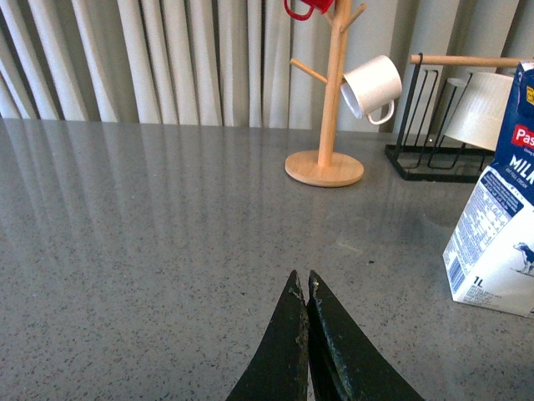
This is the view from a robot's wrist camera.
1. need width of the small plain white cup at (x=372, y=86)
About 87mm.
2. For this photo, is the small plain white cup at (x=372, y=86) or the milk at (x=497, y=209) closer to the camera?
The milk is nearer.
